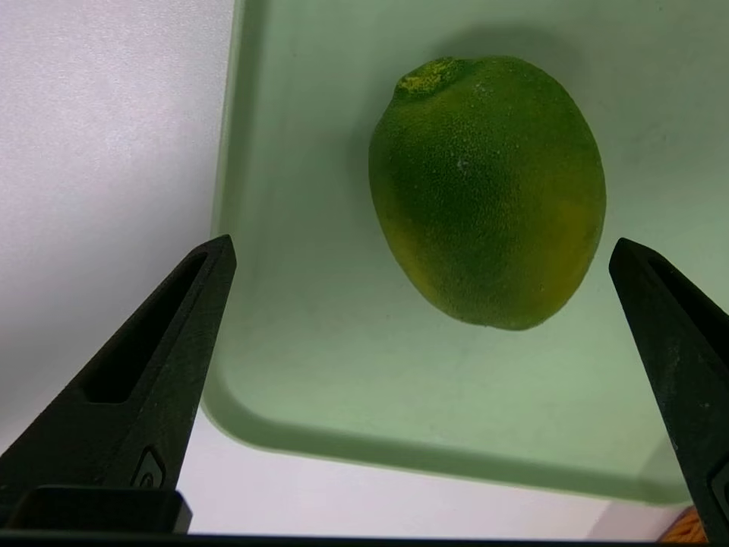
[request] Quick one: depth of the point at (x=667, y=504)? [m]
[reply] 0.247
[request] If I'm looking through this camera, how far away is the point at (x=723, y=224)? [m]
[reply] 0.188
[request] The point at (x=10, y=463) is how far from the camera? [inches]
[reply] 2.5
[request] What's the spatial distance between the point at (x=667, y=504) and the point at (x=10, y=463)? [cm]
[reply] 28.9
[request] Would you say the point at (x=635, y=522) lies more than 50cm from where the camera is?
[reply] No.
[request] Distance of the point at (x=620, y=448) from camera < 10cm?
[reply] No.
